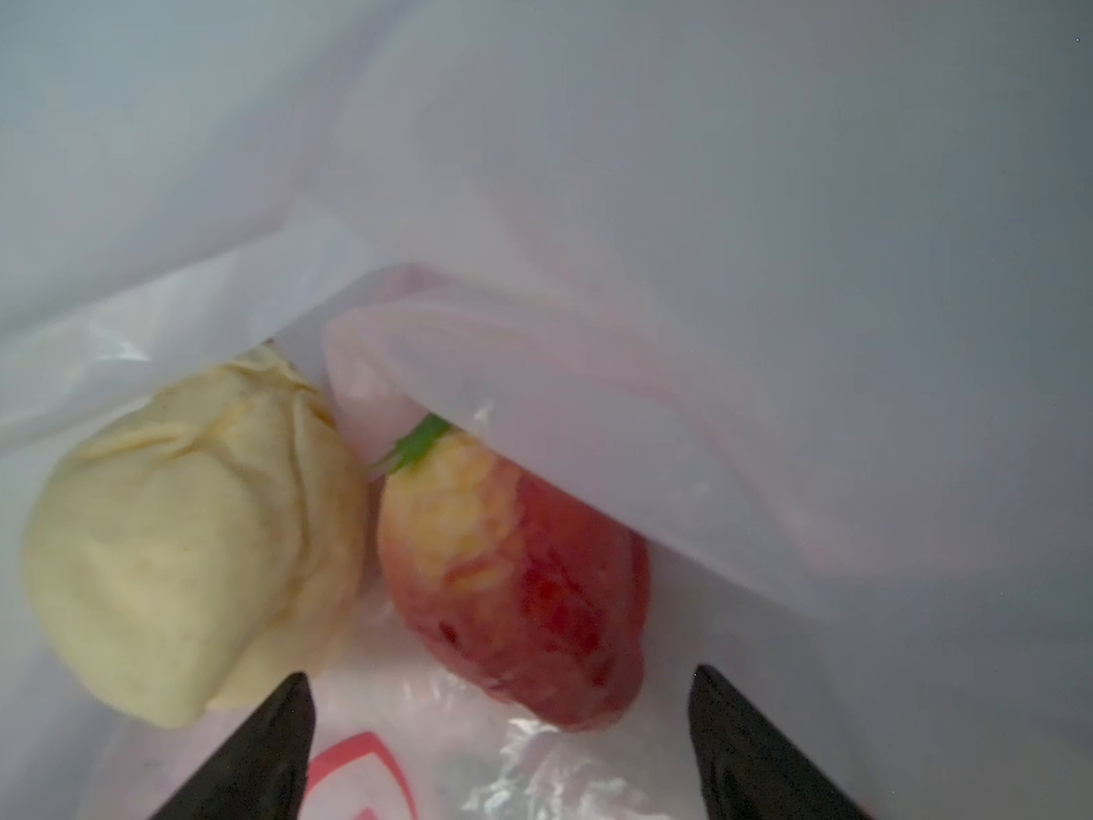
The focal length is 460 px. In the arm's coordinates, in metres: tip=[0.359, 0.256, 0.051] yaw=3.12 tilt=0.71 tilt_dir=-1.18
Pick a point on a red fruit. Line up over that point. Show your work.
Red fruit: at (522, 581)
Spot straight below the gripper: (531, 642)
Gap right in the image ≈ 0.008 m
Gap up in the image ≈ 0.021 m
Image right, in the arm's axes = (cos(yaw), sin(yaw)) = (cos(3.12), sin(3.12)) = (-1.000, 0.022)
Image up, in the arm's axes = (-sin(yaw), cos(yaw)) = (-0.022, -1.000)
Move = gap right × image right + gap up × image up = 0.008 × (-1.000, 0.022) + 0.021 × (-0.022, -1.000) = (-0.008, -0.021) m
Goal = tip + move = (0.359, 0.256) + (-0.008, -0.021) = (0.351, 0.235) m
Length of the move = √((-0.008)² + (-0.021)²) = 0.022 m
Lined up already (within 0.02 m)? 0.022 ≥ 0.02, so no
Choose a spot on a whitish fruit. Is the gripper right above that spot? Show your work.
Whitish fruit: at (190, 554)
Spot straight below the gripper: (531, 642)
Gap right in the image ≈ -0.060 m
Gap up in the image ≈ 0.026 m
Image right, in the arm's axes = (cos(yaw), sin(yaw)) = (cos(3.12), sin(3.12)) = (-1.000, 0.022)
Image up, in the arm's axes = (-sin(yaw), cos(yaw)) = (-0.022, -1.000)
Move = gap right × image right + gap up × image up = -0.060 × (-1.000, 0.022) + 0.026 × (-0.022, -1.000) = (0.059, -0.027) m
Goal = tip + move = (0.359, 0.256) + (0.059, -0.027) = (0.418, 0.229) m
Length of the move = √(0.059² + (-0.027)²) = 0.065 m
Lined up (within 0.02 m)? 0.065 ≥ 0.02, so no
